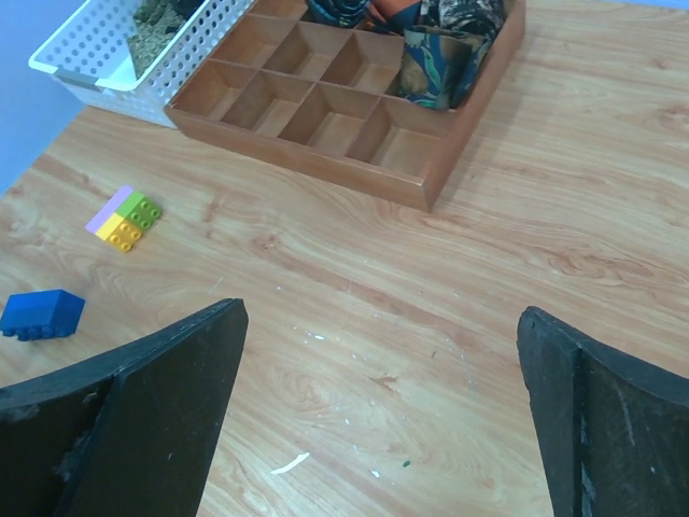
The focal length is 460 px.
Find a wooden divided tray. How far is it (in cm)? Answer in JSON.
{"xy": [285, 99], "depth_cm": 56.6}
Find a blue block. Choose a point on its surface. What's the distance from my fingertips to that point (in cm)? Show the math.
Where the fingertips would meet: pixel (378, 312), depth ≈ 14.9 cm
Blue block: pixel (41, 315), depth ≈ 45.9 cm
Forward = object depth − fingertip depth = 45.9 − 14.9 = 31.0 cm
Right of the fingertips ≈ -35.1 cm
Down from the fingertips ≈ 4.1 cm
Distance = √(forward² + right² + down²) = √(31.0² + (-35.1)² + 4.1²) = 47.0 cm
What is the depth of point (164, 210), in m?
0.533
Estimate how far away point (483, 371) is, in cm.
37.3
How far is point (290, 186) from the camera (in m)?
0.508
